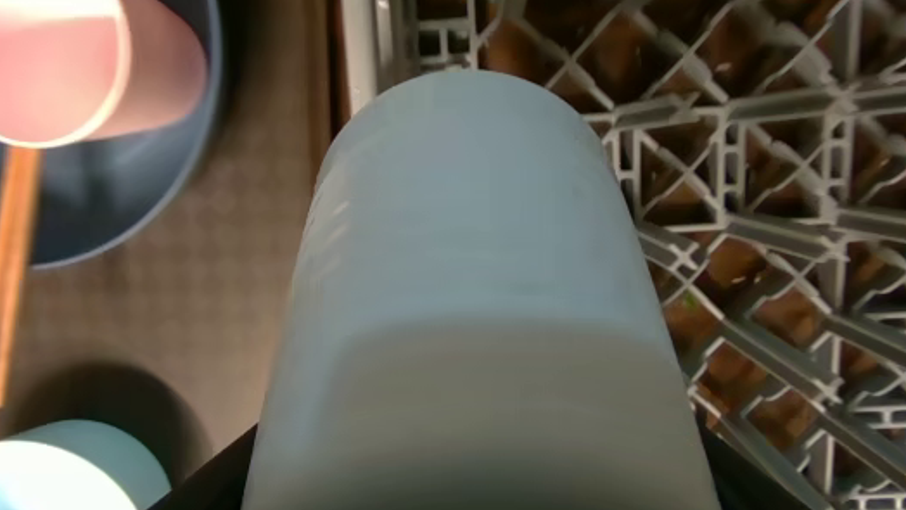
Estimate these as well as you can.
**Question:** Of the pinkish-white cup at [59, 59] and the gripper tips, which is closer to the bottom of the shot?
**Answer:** the gripper tips

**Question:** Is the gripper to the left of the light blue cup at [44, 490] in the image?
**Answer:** no

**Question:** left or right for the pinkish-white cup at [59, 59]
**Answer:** left

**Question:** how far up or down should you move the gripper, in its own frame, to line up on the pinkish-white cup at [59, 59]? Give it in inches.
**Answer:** up 2.0 in

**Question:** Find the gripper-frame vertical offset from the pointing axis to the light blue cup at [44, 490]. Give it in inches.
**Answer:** down 7.3 in

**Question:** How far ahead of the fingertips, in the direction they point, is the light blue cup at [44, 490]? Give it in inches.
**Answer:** 6.4 in

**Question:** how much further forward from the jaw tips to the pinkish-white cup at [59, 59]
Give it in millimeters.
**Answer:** 172 mm

